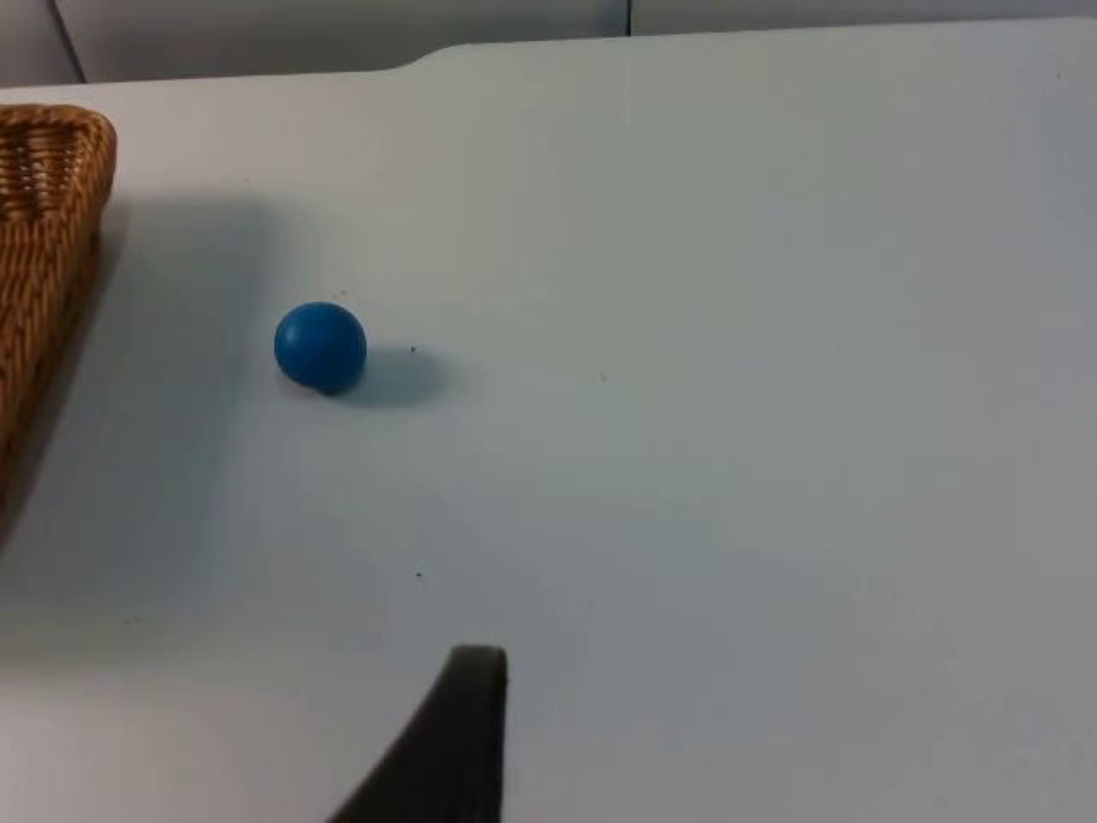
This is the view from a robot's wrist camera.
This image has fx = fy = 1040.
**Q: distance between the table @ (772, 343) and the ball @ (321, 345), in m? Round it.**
about 0.23 metres

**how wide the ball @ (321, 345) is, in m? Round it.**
about 0.04 metres

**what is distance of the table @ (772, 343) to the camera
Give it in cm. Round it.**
about 53 centimetres

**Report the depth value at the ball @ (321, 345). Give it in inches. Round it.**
about 19 inches

